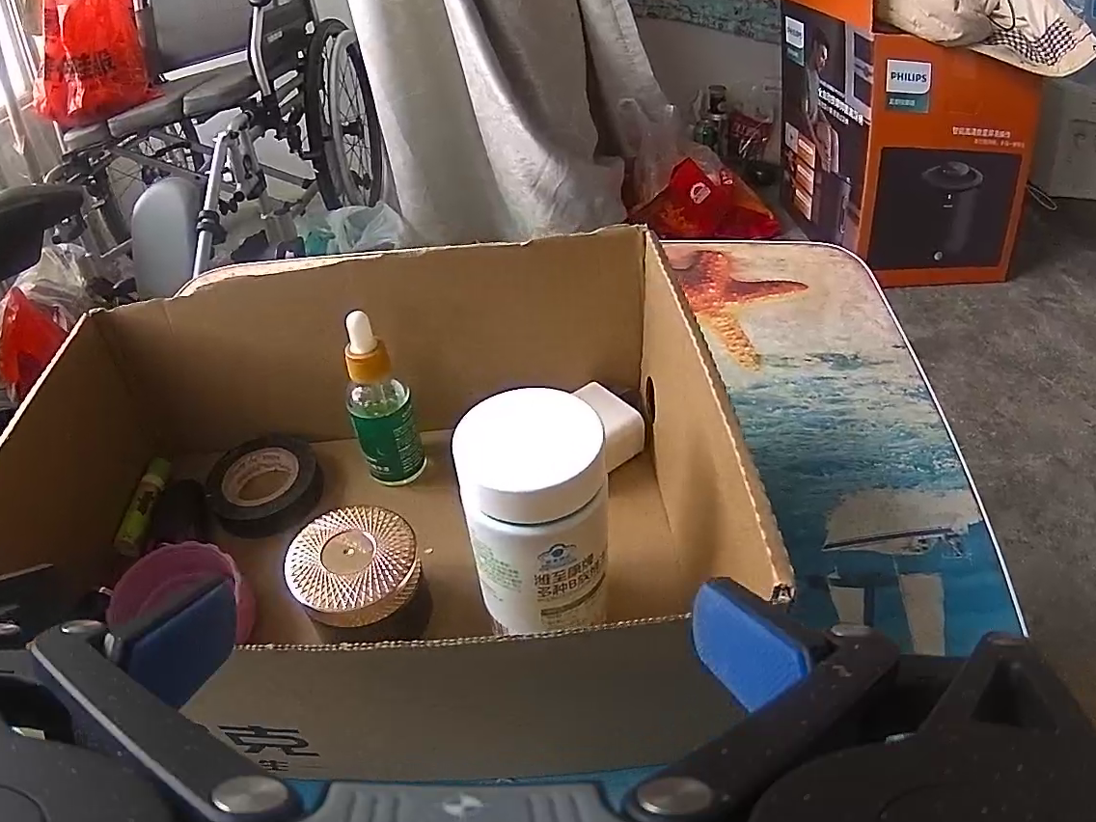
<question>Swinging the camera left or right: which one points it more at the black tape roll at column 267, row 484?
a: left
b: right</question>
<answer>a</answer>
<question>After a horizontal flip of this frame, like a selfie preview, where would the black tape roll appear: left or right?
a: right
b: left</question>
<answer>a</answer>
